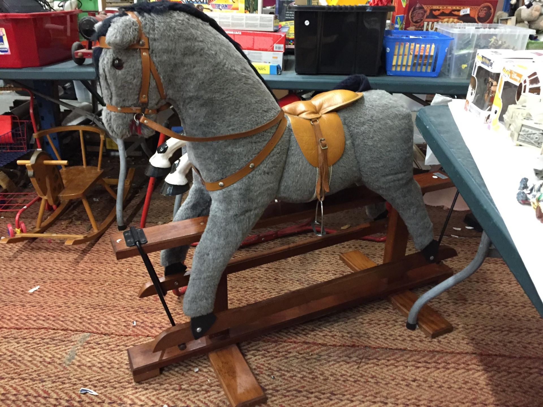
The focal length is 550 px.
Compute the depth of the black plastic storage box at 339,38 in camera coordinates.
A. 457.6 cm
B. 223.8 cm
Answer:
B.
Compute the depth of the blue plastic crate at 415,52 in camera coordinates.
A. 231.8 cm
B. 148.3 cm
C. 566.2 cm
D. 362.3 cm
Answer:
A.
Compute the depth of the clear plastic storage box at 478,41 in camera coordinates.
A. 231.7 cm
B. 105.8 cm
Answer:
A.
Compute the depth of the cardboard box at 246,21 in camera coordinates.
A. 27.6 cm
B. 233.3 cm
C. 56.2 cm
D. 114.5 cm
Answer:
B.
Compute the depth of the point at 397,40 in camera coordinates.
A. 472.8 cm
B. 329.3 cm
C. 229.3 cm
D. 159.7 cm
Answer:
C.
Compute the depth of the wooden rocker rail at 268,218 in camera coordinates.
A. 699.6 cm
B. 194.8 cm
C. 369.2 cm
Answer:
B.
